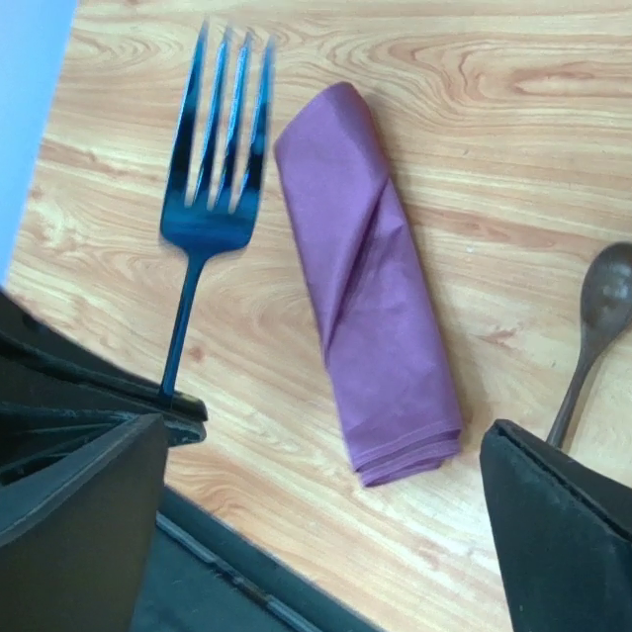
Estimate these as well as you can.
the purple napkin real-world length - 26 cm.
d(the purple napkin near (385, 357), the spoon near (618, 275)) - 15 cm.
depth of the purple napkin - 41 cm.
